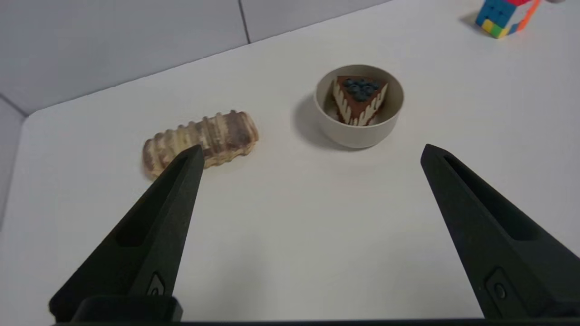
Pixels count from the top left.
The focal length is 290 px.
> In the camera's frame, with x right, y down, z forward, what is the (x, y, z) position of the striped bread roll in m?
[-0.083, -0.035, 0.388]
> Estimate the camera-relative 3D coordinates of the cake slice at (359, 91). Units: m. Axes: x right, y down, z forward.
[0.095, -0.091, 0.381]
